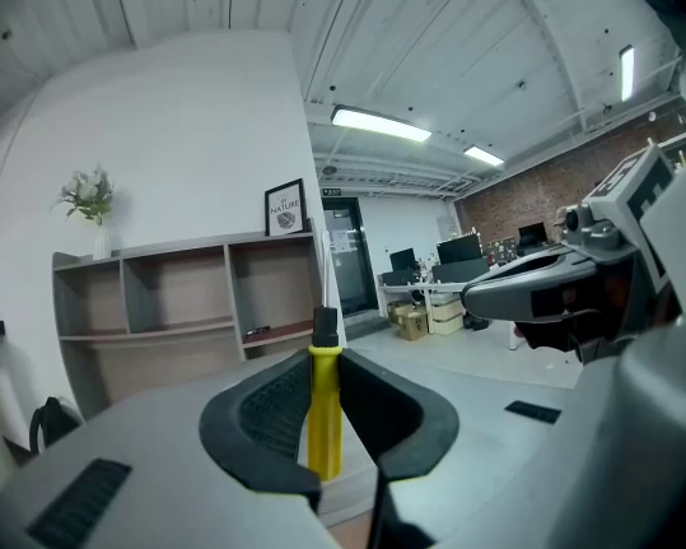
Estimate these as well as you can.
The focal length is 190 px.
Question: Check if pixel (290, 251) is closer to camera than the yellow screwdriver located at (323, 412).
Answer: No

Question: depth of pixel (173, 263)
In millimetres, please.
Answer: 498 millimetres

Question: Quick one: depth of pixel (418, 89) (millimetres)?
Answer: 1644 millimetres

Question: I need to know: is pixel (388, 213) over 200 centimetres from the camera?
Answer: Yes

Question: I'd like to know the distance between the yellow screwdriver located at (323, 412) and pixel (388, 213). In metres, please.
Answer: 4.731 metres

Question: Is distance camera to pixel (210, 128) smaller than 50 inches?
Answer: Yes

